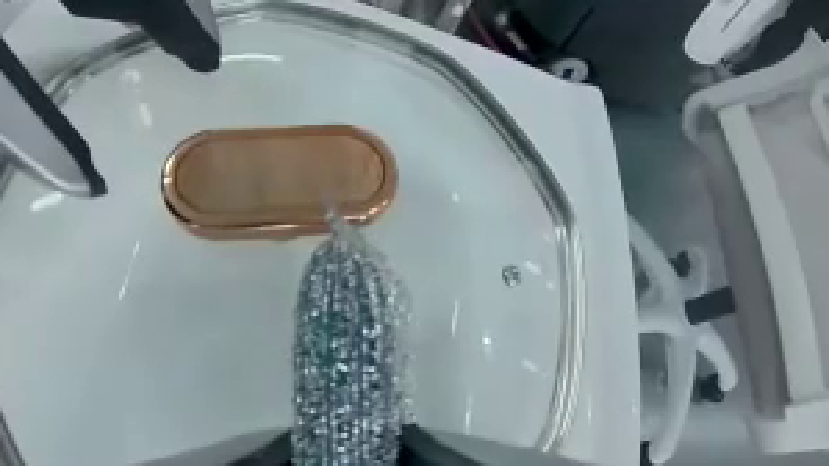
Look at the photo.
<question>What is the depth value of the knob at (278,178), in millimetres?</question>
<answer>approx. 129 millimetres</answer>
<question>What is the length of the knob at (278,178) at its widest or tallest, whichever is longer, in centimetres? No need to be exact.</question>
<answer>approx. 8 centimetres</answer>
